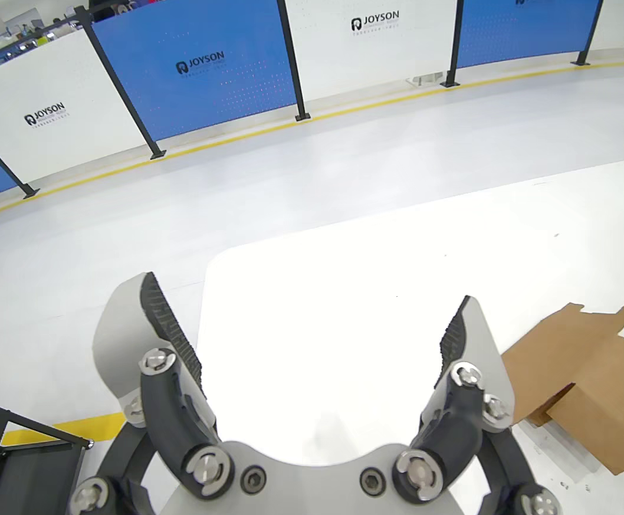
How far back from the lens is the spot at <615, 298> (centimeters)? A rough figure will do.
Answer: about 34 cm
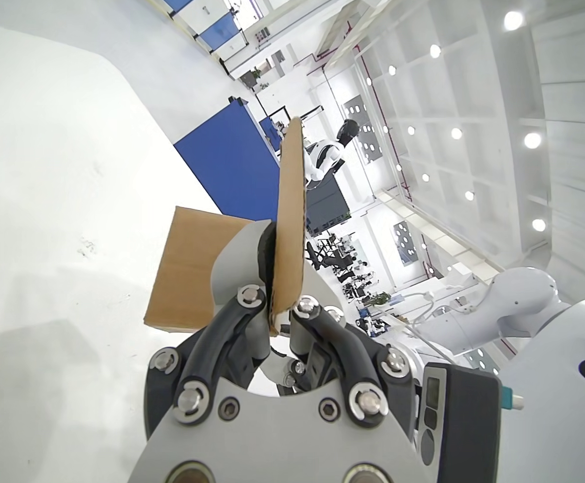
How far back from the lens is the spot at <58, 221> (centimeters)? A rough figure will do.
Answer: about 24 cm
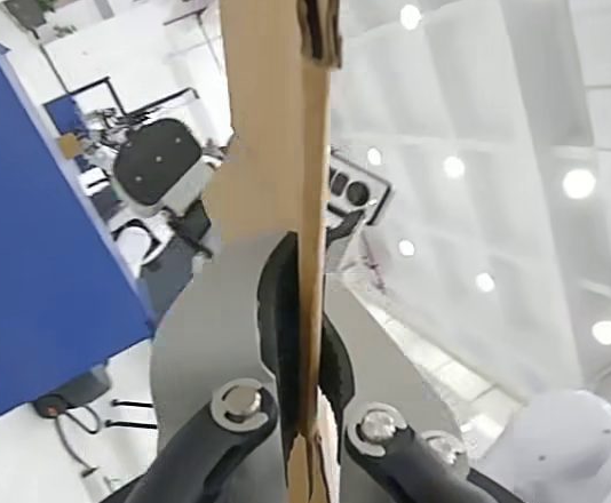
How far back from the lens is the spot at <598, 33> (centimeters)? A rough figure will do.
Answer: about 676 cm
